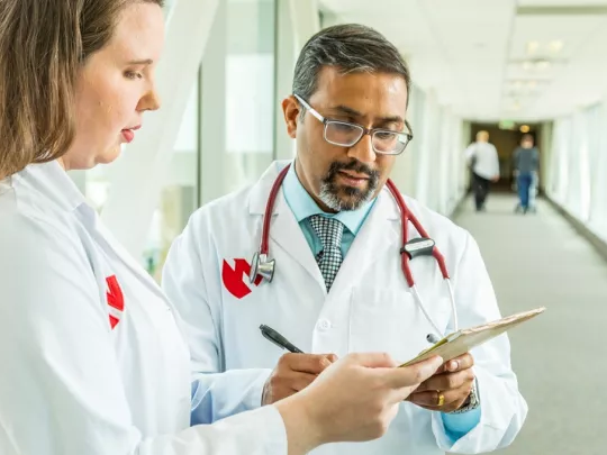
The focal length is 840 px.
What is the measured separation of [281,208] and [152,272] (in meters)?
2.23

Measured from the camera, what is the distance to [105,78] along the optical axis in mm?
1038

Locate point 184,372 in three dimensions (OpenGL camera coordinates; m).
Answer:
(-0.17, -0.21, -1.23)

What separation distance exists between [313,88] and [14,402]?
121 centimetres

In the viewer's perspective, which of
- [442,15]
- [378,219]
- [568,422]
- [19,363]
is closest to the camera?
[19,363]

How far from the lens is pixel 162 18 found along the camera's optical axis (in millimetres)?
1142

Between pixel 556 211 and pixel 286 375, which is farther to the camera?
pixel 556 211

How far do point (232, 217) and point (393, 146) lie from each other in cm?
40

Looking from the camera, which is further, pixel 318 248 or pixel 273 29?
pixel 273 29

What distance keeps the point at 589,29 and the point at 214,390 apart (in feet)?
23.5

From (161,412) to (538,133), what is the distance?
38.5 m

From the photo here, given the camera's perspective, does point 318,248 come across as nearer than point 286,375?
No

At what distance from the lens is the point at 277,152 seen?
6.26 m

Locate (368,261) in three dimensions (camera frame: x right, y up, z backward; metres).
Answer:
(0.14, -0.07, -1.82)

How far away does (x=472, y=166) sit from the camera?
1940 centimetres

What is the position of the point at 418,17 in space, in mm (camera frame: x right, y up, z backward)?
(1009, 1843, -7449)

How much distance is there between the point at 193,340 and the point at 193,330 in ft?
0.07

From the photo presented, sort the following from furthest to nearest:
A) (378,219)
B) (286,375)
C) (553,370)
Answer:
(553,370), (378,219), (286,375)

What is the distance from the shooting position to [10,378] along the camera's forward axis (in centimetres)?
88

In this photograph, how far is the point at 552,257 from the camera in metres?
11.7

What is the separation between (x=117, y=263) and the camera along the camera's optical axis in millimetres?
1141

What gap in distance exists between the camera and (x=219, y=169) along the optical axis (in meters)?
4.62

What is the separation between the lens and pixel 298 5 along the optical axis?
239 inches
